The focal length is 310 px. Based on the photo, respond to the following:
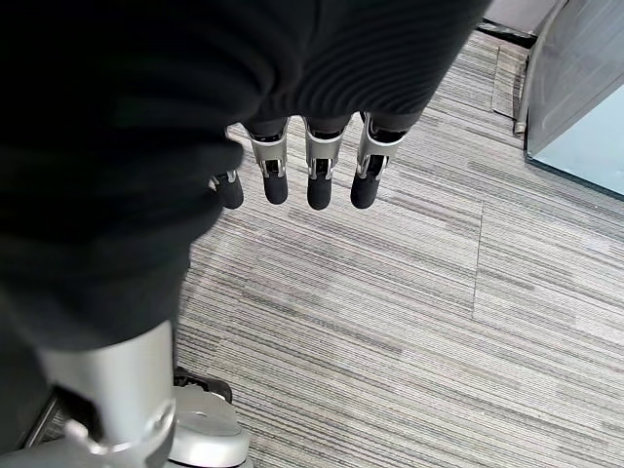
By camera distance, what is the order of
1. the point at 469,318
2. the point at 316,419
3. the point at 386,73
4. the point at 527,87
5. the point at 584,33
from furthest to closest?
1. the point at 527,87
2. the point at 584,33
3. the point at 469,318
4. the point at 316,419
5. the point at 386,73

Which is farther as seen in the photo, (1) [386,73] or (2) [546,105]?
(2) [546,105]

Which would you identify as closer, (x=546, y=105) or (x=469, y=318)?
(x=469, y=318)

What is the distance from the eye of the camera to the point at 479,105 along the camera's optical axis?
34.01 inches

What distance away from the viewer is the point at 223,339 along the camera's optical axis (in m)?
0.56

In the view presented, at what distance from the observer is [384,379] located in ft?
1.81

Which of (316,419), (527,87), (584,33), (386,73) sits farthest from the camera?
(527,87)

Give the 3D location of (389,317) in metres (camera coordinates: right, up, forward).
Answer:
(0.180, -0.134, 0.599)

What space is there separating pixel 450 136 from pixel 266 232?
1.832ft

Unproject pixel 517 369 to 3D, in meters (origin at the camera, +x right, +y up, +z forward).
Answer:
(0.418, -0.228, 0.583)

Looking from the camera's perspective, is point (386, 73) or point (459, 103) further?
point (459, 103)

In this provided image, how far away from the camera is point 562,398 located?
569 millimetres

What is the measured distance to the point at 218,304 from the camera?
581mm

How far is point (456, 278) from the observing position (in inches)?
25.44

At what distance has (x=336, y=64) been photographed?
0.07 meters

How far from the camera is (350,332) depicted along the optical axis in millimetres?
581

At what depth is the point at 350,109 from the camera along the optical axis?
0.289ft

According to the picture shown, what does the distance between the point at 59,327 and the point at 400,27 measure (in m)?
0.08

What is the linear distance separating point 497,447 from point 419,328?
22.7cm

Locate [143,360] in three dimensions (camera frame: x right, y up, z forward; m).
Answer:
(-0.033, -0.024, 0.066)

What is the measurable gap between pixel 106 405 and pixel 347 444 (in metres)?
0.54

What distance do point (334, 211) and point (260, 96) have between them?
2.058 feet

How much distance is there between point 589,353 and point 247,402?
68.0 centimetres
